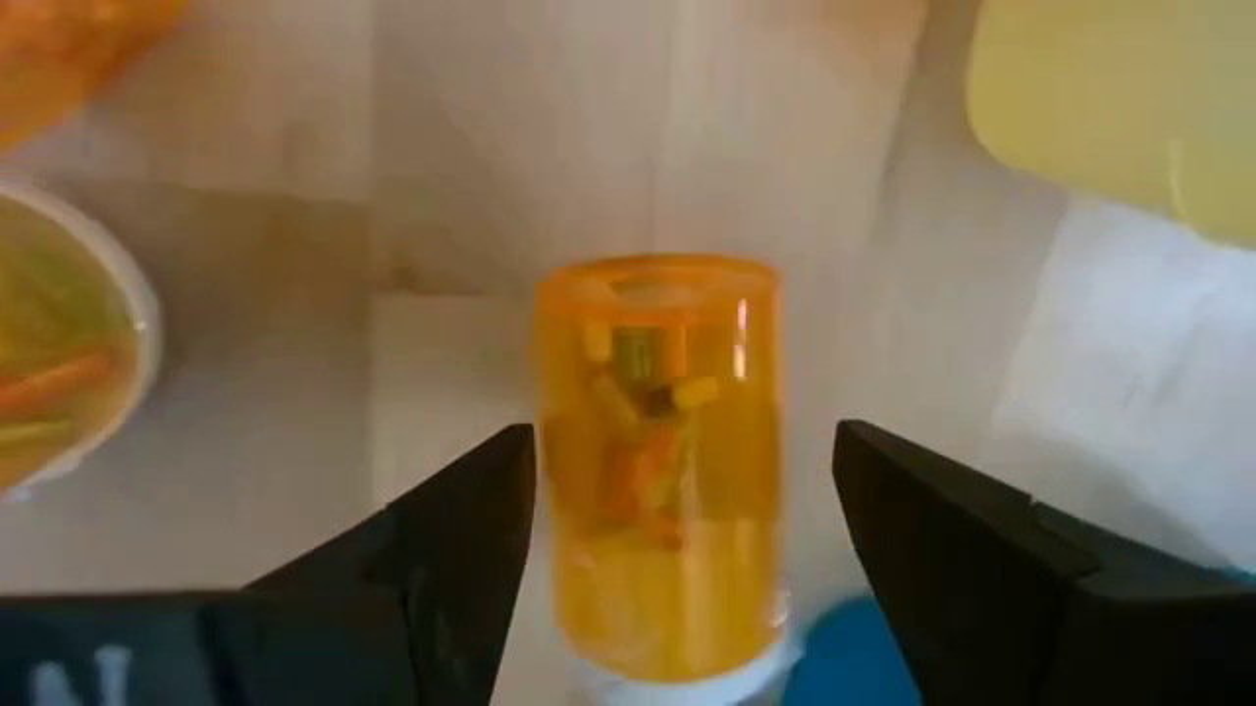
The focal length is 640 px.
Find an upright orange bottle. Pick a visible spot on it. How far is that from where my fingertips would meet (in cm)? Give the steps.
Where the fingertips would meet: pixel (688, 463), depth ≈ 10.9 cm
Upright orange bottle: pixel (664, 461), depth ≈ 10.5 cm
Forward = object depth - fingertip depth = 10.5 - 10.9 = -0.4 cm
Right of the fingertips ≈ -0.4 cm
Down from the fingertips ≈ -0.1 cm
Distance = √(forward² + right² + down²) = √((-0.4)² + (-0.4)² + (-0.1)²) = 0.6 cm
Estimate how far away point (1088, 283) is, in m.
0.152
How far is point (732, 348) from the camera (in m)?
0.106
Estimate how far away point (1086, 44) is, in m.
0.099
